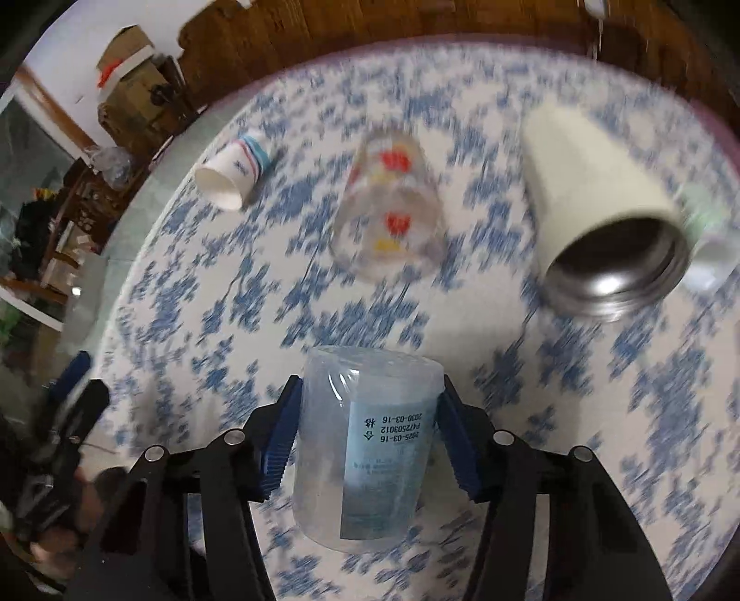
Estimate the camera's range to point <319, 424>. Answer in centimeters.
In camera coordinates, point <319, 424> has a depth of 9 centimeters.
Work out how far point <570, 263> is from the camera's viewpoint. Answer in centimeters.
Measured from the camera, point <570, 263> is 13 centimeters away.
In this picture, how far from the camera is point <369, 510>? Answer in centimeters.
From the lens, point <369, 510> is about 8 centimeters away.
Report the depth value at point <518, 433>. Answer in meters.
Seen from the camera, point <518, 433> lies at a depth of 0.13 meters.
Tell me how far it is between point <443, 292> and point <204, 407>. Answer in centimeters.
The vector from point <443, 292> to point <204, 407> has a length of 20 centimeters.
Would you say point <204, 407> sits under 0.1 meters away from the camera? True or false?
false
